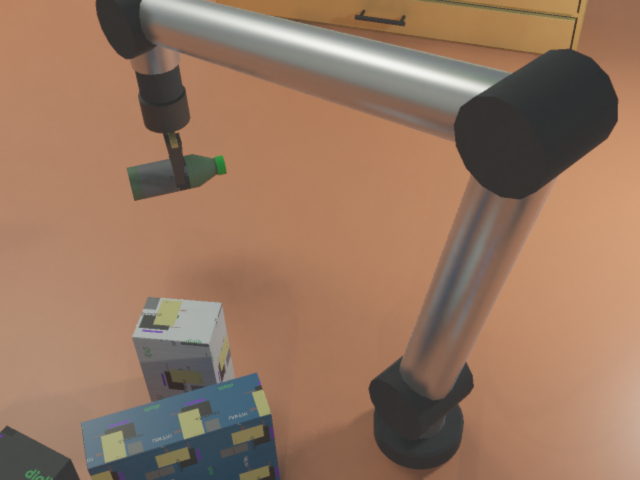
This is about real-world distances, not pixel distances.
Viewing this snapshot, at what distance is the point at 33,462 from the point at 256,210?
1.911 ft

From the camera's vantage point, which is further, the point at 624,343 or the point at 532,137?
the point at 624,343

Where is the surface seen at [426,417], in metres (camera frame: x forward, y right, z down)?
(0.944, 0.124, 0.206)

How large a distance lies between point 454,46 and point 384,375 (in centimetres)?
100.8

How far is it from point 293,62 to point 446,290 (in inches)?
10.59

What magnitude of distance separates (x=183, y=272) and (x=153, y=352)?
29.5 centimetres

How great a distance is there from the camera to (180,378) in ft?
3.403

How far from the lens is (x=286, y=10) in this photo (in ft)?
6.061

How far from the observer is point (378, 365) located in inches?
44.93

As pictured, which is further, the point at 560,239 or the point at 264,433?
the point at 560,239

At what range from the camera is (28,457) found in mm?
961

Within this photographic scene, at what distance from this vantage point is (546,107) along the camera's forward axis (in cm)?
59.4

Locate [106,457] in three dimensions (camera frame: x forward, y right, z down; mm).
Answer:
(845, -222, 226)

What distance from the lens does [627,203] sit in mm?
1371

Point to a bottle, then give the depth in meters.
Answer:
[164,175], 1.205 meters

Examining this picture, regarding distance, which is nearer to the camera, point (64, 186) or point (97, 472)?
point (97, 472)

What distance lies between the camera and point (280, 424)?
107.6cm

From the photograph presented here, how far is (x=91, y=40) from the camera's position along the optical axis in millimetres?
1836
